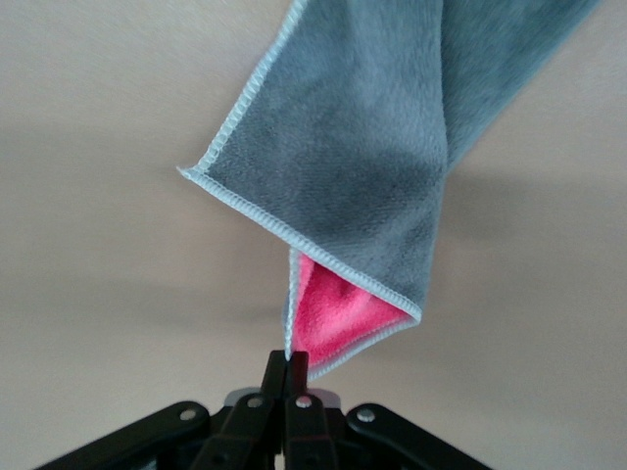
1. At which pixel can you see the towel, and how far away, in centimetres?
(362,166), 18.3 centimetres
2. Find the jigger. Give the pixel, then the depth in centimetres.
Jigger not visible.
